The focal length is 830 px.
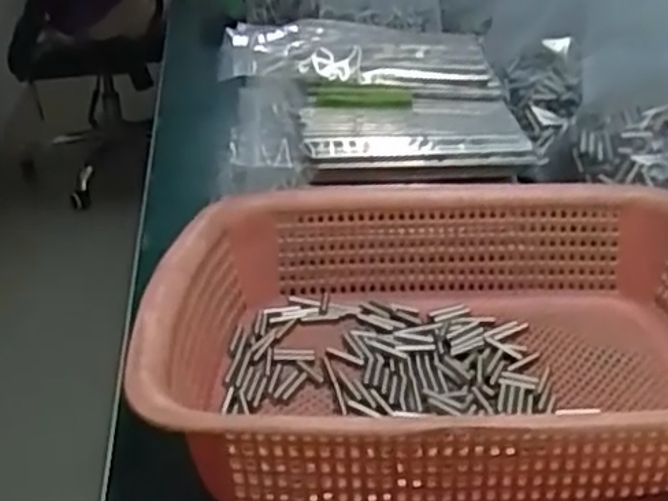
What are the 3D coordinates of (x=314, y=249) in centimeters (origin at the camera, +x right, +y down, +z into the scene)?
(-1.2, -0.1, 50.8)

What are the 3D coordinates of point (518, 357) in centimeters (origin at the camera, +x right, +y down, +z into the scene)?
(10.5, 6.0, 46.7)

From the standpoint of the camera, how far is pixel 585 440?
1.048 feet

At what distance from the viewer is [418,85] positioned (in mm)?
568

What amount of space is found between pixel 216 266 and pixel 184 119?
1.364 ft

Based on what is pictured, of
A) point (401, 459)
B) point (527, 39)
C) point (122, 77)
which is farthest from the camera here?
point (122, 77)

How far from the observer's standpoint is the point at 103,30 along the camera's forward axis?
220.7 centimetres

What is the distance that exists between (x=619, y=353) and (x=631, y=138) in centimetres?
16.9

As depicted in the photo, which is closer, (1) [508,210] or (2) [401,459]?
(2) [401,459]

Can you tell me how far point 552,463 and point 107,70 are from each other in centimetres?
215.9

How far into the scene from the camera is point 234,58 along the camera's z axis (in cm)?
57.6

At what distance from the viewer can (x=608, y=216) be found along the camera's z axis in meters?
0.488

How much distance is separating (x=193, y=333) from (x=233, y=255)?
0.291 ft

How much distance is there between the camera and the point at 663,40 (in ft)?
1.863

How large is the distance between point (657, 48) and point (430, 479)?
38.1 cm

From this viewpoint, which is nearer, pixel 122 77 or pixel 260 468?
pixel 260 468

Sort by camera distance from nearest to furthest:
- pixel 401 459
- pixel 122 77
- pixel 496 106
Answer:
pixel 401 459 < pixel 496 106 < pixel 122 77

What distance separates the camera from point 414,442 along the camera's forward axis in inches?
12.77

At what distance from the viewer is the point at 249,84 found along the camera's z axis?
57.7 centimetres

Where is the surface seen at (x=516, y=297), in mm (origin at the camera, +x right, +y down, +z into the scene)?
(113, 29, 508)

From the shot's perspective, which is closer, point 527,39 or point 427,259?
point 427,259

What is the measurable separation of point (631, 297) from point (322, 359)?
0.646 feet

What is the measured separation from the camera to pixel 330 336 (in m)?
0.483
